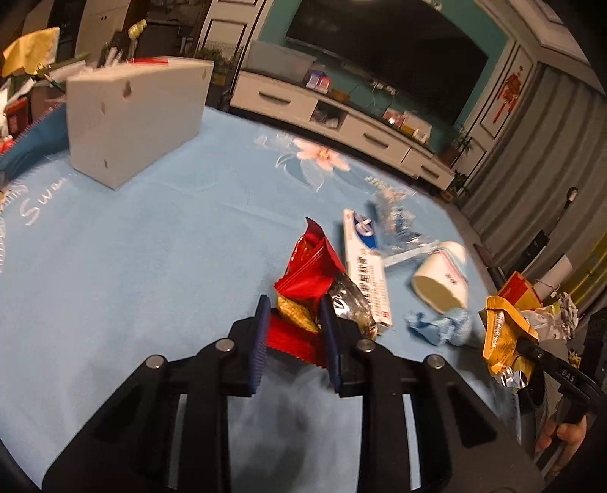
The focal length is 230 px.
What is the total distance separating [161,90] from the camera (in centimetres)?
17.6

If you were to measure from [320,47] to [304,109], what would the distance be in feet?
1.927

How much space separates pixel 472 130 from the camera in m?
1.658

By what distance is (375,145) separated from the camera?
165.6cm

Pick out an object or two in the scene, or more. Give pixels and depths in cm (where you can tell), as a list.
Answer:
- blue crumpled wad [440,328]: 19.0 cm
- table [152,247]: 16.6 cm
- clear plastic wrapper [397,224]
- tipped paper cup [442,281]: 21.8 cm
- white box [133,118]: 16.2 cm
- white carton [366,273]: 20.0 cm

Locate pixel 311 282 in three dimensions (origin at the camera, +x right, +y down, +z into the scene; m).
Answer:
(0.009, 0.021, 0.122)

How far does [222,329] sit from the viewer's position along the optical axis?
0.146 metres

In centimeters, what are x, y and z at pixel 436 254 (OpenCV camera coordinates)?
(17.6, 1.4, 25.0)

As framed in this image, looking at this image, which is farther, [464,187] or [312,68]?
[464,187]

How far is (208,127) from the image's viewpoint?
0.336 metres

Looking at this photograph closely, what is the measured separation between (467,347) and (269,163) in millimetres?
368

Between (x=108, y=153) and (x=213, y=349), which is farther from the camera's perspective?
(x=108, y=153)

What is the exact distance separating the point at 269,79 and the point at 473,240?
7.351 feet

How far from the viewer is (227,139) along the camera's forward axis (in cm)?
32.7

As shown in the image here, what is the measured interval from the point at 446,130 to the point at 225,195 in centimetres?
239.9

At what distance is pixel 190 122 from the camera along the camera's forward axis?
27.3 centimetres

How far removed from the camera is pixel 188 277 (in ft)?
0.532
